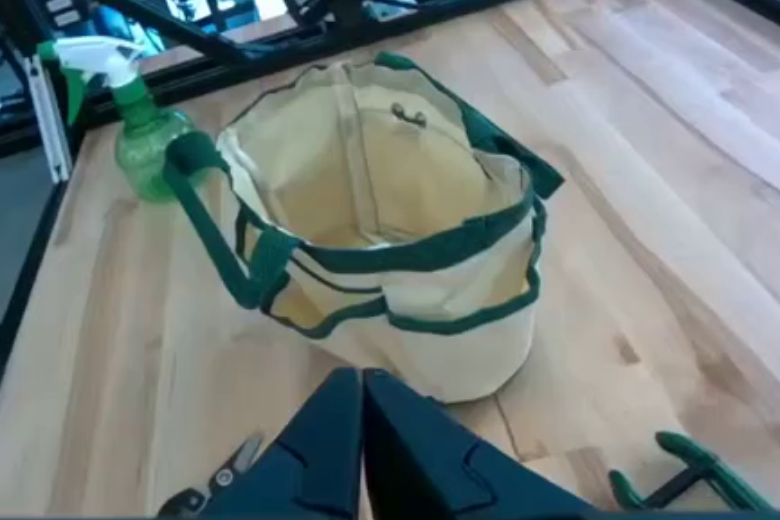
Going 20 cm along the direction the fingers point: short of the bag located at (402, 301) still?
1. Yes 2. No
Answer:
2. No
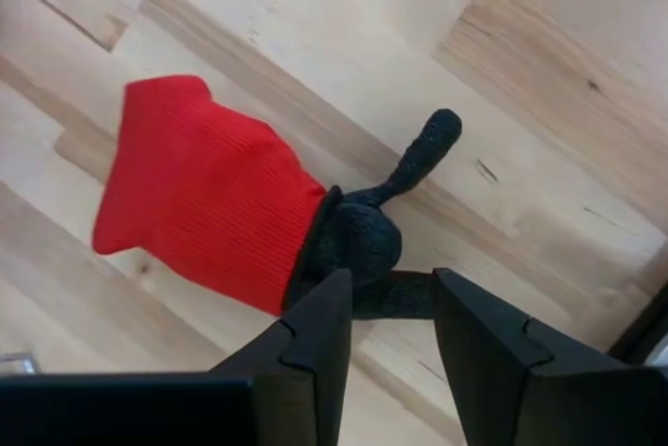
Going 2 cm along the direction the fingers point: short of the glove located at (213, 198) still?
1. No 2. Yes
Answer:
2. Yes
